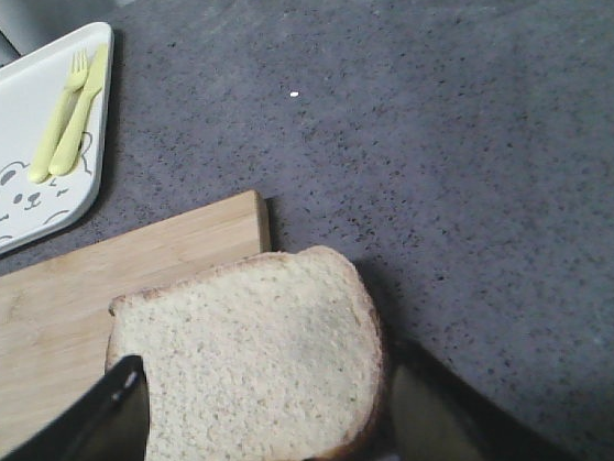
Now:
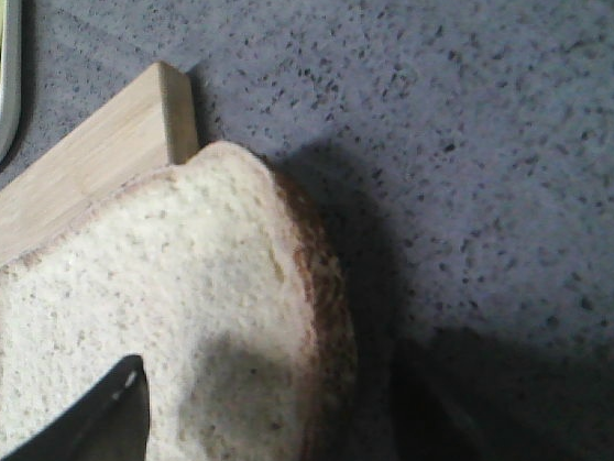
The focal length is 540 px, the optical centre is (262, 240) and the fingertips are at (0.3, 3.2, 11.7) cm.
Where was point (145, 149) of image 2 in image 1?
[241, 240]
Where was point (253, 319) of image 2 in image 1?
[340, 343]
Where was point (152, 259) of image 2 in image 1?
[265, 304]
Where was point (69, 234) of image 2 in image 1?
[192, 282]
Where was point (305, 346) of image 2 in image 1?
[375, 358]
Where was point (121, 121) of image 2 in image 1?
[219, 220]
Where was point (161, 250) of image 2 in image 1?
[273, 299]
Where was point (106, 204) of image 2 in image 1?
[228, 267]
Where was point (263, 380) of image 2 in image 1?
[346, 375]
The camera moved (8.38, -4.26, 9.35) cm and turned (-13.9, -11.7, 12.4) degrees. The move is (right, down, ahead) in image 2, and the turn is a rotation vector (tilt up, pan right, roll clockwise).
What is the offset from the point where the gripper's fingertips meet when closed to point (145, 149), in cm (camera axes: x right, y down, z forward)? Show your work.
Match in image 1: (241, 240)
Lens distortion: small
With the camera's turn undone = (241, 240) rotated by (13.9, 11.7, -12.4) degrees = (339, 99)
Disparity in x = 339 - 145 = 194 px
Pixels from centre = 339 - 262 = 77 px
Depth = (focal length * move right - pixels from centre * move ahead) / disparity = (540 * 8.38 - 77 * 9.35) / 194 = (4525.2 - 719.95) / 194 = 3805.25 / 194 = 19.6 cm
Right of the camera = (x - centre x) * depth / focal length = (145 - 262) * 19.6 / 540 = -4.2 cm
Down from the camera = (y - centre y) * depth / focal length = (149 - 240) * 19.6 / 540 = -3.3 cm
Offset = (right, down, depth) - fingertips = (-4.2, -3.3, 19.6) - (0.3, 3.2, 11.7) = (-4.5, -6.5, 7.9) cm
Between the fingers? no
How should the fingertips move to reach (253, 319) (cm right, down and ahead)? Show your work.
Match in image 1: (340, 343)
Lens distortion: small
With the camera's turn undone = (340, 343) rotated by (13.9, 11.7, -12.4) degrees = (463, 181)
Disparity in x = 463 - 253 = 210 px
Pixels from centre = 463 - 262 = 201 px
Depth = (focal length * move right - pixels from centre * move ahead) / disparity = (540 * 8.38 - 201 * 9.35) / 210 = (4525.2 - 1879.35) / 210 = 2645.85 / 210 = 12.6 cm
Right of the camera = (x - centre x) * depth / focal length = (253 - 262) * 12.6 / 540 = -0.2 cm
Down from the camera = (y - centre y) * depth / focal length = (319 - 240) * 12.6 / 540 = 1.8 cm
Offset = (right, down, depth) - fingertips = (-0.2, 1.8, 12.6) - (0.3, 3.2, 11.7) = (-0.5, -1.4, 0.9) cm
Between the fingers? maybe
